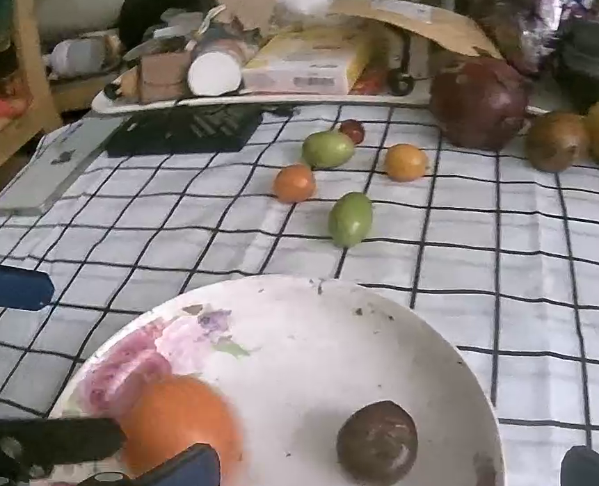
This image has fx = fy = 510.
Operator: The surface at (579, 134) vs the surface at (257, 430): is the first one nearer the camera? Yes or no?
Robot: no
Operator: Depth to the surface at (201, 341), please.
Robot: 26.1 cm
Operator: Give the depth of the surface at (520, 107) relative to the camera.
Robot: 36.0 cm
Operator: Estimate the extra distance from the camera to the surface at (362, 174) compared with the surface at (564, 411).
Robot: 17.6 cm
Operator: How far is the surface at (494, 254) from where the picture was taken?
Robot: 29.7 cm
Operator: Distance from the surface at (579, 134) to the surface at (362, 174)?
Robot: 16.3 cm
Operator: Length of the straight line joining the surface at (201, 341) and the surface at (494, 254)?
Robot: 17.6 cm
